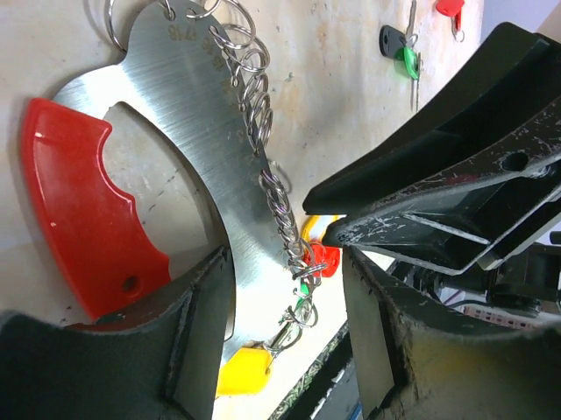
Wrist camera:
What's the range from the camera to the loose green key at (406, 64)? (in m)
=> 0.277
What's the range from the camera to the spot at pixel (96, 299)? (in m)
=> 0.105
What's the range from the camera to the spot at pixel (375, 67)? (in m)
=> 0.251
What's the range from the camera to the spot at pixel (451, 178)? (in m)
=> 0.135
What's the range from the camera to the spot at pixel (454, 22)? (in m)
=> 0.408
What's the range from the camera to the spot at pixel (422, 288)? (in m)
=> 0.429
